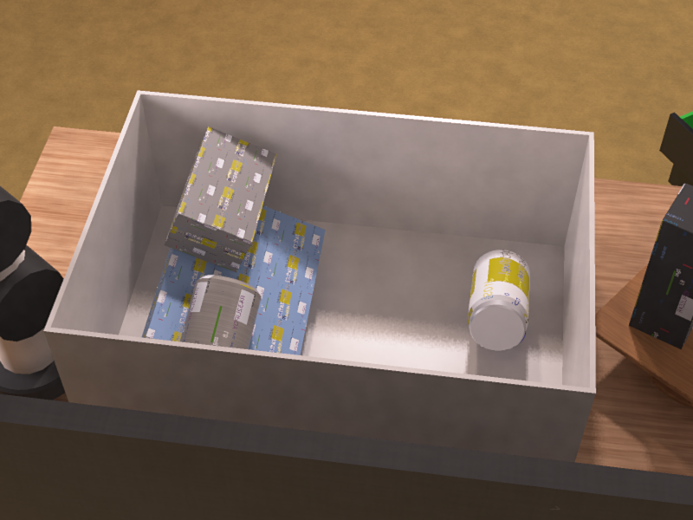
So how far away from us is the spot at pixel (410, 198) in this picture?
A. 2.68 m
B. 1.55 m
B
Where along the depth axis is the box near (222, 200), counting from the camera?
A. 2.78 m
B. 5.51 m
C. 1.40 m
C
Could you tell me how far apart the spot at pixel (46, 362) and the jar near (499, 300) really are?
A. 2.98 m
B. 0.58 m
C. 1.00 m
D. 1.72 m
B
